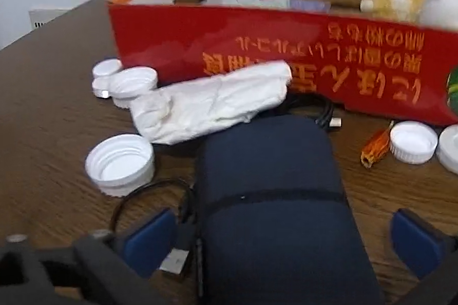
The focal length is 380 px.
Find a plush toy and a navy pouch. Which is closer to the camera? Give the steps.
Plush toy: pixel (452, 8), depth: about 25.3 cm
Navy pouch: pixel (280, 249), depth: about 14.4 cm
Compare the depths: 14.4 < 25.3
Closer: navy pouch
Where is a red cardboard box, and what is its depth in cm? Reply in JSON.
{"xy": [371, 66], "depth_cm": 23.5}
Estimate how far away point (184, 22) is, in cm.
26.0
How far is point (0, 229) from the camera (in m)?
0.177
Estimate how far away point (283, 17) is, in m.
0.233
